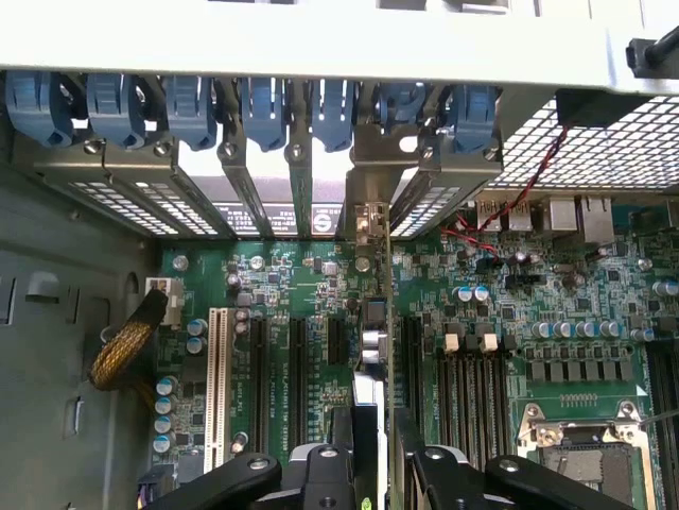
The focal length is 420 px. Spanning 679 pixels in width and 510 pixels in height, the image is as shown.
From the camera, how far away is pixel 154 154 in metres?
0.124

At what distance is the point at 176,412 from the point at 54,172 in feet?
0.453

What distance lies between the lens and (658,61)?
0.095 metres

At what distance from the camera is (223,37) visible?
8.7cm

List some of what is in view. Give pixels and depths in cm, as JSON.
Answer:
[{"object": "gpu", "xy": [369, 340], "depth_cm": 16.3}, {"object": "motherboard", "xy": [318, 287], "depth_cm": 23.3}]

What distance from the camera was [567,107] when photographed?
112mm

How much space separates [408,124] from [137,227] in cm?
14.0

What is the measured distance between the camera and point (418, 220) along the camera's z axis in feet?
0.625

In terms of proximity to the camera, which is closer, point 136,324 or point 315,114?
point 315,114

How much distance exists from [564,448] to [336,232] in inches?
6.72

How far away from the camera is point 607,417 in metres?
0.232

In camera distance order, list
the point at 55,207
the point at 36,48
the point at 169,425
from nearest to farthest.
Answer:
the point at 36,48
the point at 55,207
the point at 169,425

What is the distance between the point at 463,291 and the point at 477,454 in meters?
0.087

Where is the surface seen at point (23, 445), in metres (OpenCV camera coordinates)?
(-0.100, 0.059, 0.131)

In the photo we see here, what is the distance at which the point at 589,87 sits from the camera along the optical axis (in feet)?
0.305

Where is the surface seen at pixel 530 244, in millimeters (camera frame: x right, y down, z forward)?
(112, -9, 243)

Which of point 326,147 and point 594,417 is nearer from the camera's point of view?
point 326,147

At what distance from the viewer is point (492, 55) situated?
91 millimetres
